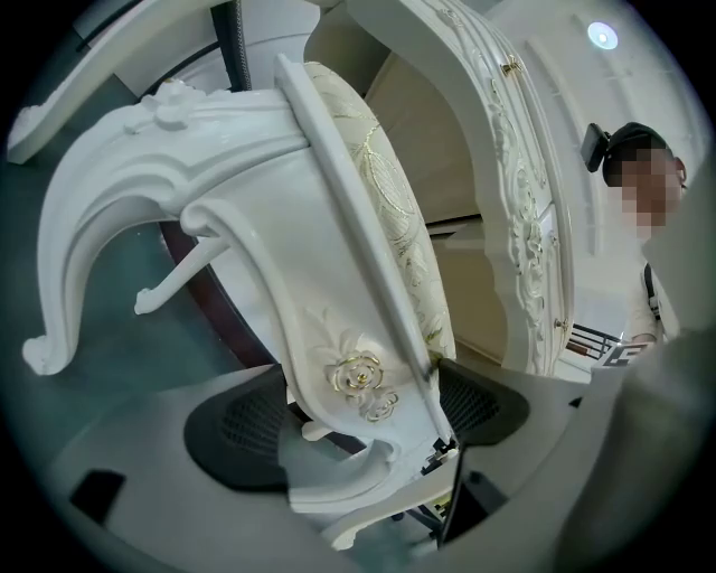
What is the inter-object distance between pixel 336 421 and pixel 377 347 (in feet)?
0.16

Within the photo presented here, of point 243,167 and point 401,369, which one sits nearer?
point 243,167

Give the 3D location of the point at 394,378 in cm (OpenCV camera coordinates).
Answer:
(1.6, 4.6, 7.6)

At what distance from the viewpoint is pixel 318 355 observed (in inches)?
2.59

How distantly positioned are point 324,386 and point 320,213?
0.07 metres

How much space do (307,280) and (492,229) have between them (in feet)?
0.54

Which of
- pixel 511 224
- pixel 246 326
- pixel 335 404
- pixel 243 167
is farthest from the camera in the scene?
pixel 246 326

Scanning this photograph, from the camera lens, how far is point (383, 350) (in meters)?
0.07

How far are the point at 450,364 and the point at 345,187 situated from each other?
0.296 ft

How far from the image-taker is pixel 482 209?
130 millimetres

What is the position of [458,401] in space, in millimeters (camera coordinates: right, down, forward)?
(45, 54, 63)

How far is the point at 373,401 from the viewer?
75 mm

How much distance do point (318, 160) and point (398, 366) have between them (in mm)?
92

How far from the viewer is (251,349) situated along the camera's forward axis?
1.467 feet

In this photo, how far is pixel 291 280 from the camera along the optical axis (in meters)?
0.06

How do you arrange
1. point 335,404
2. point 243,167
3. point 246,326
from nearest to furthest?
point 243,167, point 335,404, point 246,326

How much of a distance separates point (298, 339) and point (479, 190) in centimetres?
18.1

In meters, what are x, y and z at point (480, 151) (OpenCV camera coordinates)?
(0.104, -0.116, 0.107)

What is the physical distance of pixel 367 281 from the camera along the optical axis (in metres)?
0.07

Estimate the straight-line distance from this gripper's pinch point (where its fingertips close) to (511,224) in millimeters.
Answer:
161

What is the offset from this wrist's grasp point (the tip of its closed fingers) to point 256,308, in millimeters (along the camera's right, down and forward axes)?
(-311, 17, 335)

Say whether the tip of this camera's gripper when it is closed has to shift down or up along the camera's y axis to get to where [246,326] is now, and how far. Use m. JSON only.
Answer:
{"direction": "down", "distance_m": 0.071}

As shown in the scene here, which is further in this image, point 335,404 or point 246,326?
point 246,326

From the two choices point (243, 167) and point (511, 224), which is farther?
point (511, 224)

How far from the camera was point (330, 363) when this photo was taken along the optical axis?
6.8cm

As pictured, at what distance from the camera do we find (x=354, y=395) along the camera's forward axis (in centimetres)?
7.2

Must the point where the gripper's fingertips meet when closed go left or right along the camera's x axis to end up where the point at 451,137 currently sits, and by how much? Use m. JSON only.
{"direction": "right", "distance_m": 0.200}
